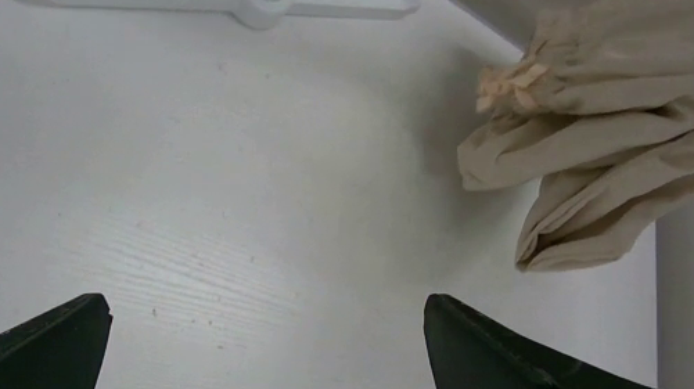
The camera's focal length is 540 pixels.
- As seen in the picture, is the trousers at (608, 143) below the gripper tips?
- No.
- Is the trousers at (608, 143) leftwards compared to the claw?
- no
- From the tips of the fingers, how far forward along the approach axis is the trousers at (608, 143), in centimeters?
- Roughly 25.1 cm ahead of the tips.
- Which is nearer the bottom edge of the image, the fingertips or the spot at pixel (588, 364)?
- The spot at pixel (588, 364) is closer to the bottom edge than the fingertips.
